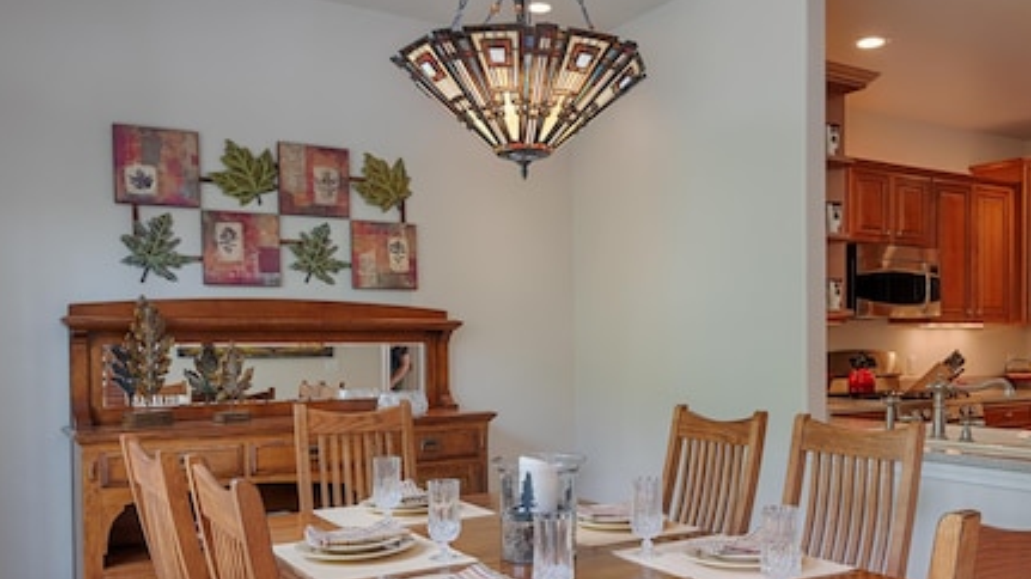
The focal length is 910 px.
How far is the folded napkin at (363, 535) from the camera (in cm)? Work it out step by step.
Edges: (304, 540), (409, 533)
Real size ≈ 25.5 cm
Size in the image = √((409 - 304)² + (540 - 533)²) = 105 px
Depth = focal length × real size / size in the image = 910 × 25.5 / 105 = 221.0 cm
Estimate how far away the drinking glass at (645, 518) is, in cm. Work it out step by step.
Edges: (647, 476), (647, 551)
Real size ≈ 17.6 cm
Size in the image = 551 - 476 = 75 px
Depth = focal length × real size / size in the image = 910 × 17.6 / 75 = 213.5 cm
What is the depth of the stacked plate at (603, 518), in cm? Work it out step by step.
Edges: (576, 516), (631, 519)
Real size ≈ 14.9 cm
Size in the image = √((631 - 576)² + (519 - 516)²) = 55 px
Depth = focal length × real size / size in the image = 910 × 14.9 / 55 = 246.5 cm
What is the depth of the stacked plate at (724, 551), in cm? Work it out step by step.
Edges: (687, 553), (760, 552)
Real size ≈ 16.8 cm
Size in the image = √((760 - 687)² + (553 - 552)²) = 73 px
Depth = focal length × real size / size in the image = 910 × 16.8 / 73 = 209.4 cm
